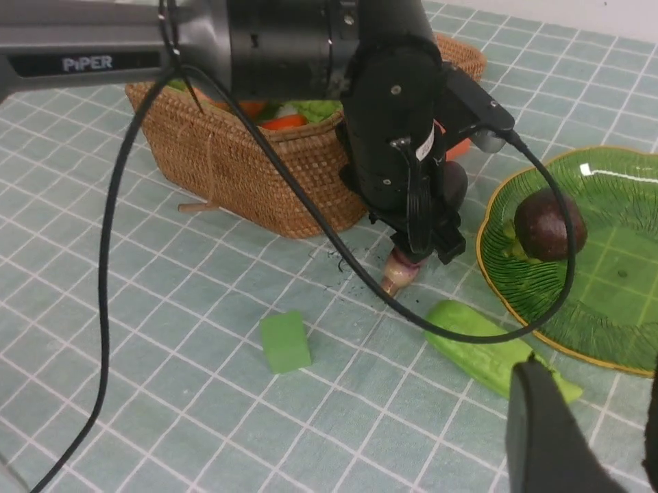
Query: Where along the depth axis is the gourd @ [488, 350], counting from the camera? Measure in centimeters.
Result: About 45.7 cm.
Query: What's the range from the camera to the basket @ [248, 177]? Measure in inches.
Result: About 22.9 in.
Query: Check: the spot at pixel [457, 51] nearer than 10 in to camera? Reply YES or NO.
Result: NO.
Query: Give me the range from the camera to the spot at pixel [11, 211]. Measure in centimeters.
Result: About 72.1 cm.
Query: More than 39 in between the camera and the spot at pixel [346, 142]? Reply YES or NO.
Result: NO.
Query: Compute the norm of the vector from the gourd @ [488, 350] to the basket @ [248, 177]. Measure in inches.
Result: About 10.6 in.
